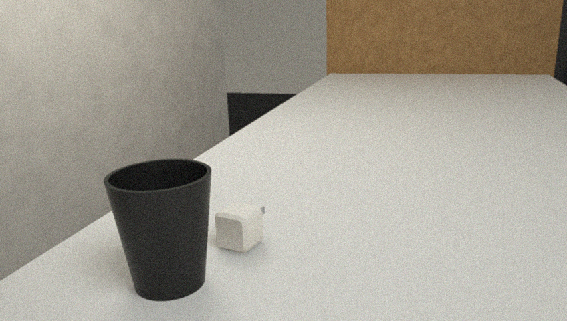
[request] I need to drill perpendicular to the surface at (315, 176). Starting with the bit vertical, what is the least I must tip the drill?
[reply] 0°
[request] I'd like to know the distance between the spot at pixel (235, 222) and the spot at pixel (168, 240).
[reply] 8.0 cm
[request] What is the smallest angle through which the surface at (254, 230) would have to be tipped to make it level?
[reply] 90°
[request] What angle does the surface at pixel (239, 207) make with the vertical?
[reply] 90°
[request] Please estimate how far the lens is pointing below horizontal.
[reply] 17°
